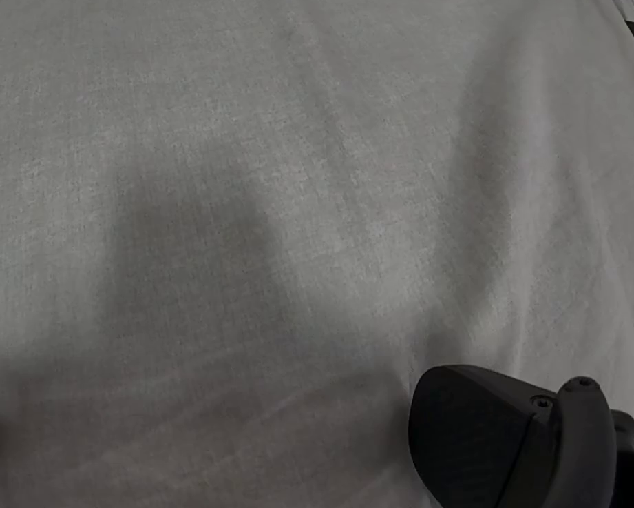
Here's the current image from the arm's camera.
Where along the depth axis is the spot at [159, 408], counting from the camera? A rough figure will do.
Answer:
8 centimetres
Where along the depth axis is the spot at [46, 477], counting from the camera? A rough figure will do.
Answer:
6 centimetres
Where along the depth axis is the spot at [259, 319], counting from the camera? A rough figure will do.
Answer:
9 centimetres
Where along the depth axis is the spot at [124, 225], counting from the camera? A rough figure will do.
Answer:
10 centimetres
